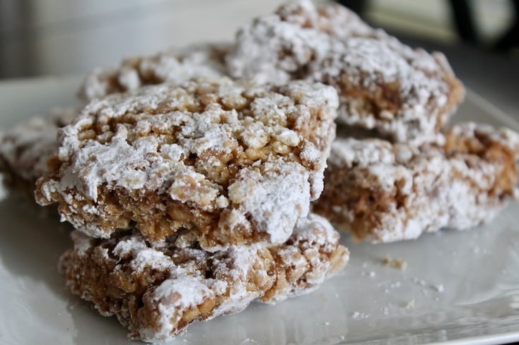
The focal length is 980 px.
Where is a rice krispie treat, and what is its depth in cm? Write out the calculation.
Location: (195, 161)
Edges: (38, 180), (329, 144)
Size in the image = sqrt((329 - 38)^2 + (180 - 144)^2) = 293 px
Actual size ≈ 6.0 cm
Distance from the camera = focal length * actual size / size in the image = 980 * 6.0 / 293 = 20.1 cm
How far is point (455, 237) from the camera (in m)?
0.242
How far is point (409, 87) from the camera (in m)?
0.235
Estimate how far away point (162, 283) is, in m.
0.192
